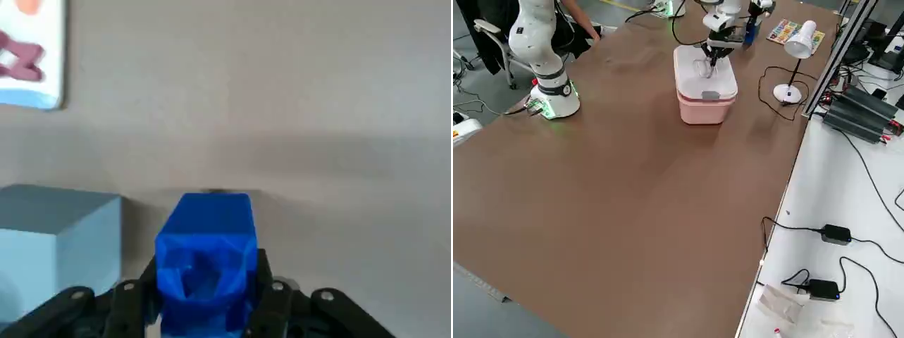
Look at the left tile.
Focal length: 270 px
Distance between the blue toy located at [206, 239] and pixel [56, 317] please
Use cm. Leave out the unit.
5.8
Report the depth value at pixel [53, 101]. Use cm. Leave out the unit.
20.4
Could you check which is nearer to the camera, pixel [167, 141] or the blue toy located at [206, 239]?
blue toy located at [206, 239]
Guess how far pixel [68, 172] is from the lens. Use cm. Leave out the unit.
21.8
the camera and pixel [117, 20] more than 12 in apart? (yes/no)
No.
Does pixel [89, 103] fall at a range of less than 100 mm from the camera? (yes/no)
No.
